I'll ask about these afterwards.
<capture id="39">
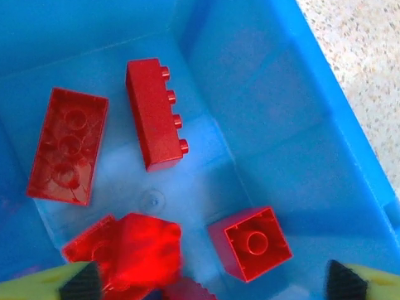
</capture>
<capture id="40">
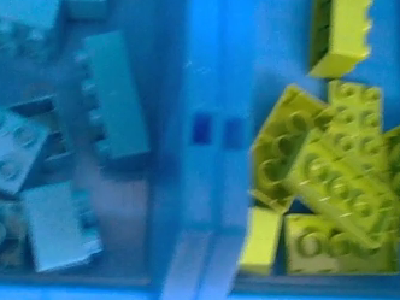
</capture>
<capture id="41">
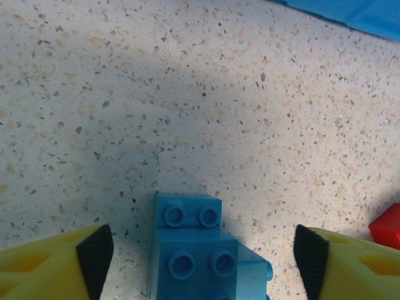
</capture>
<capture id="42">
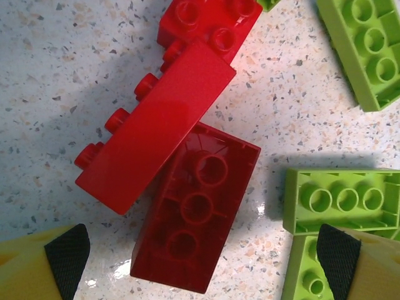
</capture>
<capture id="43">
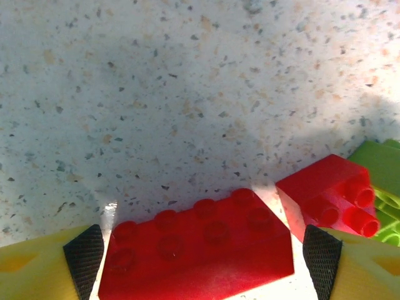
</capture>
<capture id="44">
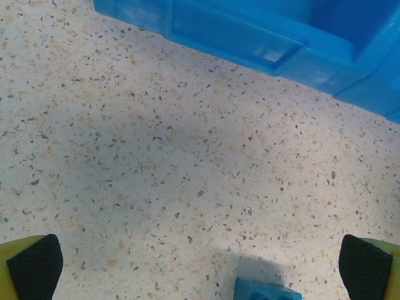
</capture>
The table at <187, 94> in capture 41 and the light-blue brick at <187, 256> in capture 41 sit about 0.086 m from each other.
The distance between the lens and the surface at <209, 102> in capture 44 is 0.191 m.
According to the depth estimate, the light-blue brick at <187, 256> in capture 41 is 0.097 m from the camera.
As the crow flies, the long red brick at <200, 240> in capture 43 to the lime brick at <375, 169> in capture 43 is 0.079 m.
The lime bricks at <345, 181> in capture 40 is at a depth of 0.244 m.
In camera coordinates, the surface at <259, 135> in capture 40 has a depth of 0.246 m.
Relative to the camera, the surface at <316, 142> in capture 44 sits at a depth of 0.204 m.
